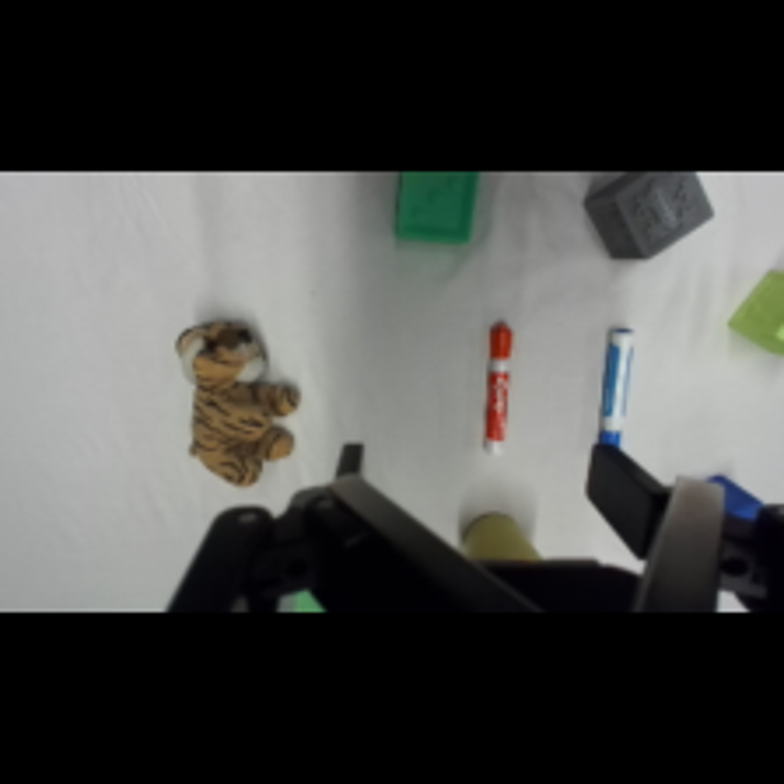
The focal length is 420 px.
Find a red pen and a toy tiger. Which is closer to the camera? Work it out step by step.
Red pen: at (498, 383), depth ~ 40.0 cm
Toy tiger: at (232, 404), depth ~ 35.4 cm
Compare the depths: 35.4 < 40.0
Closer to the camera: toy tiger
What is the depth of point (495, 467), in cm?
43.9
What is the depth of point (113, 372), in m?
0.397
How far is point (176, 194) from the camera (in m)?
0.352
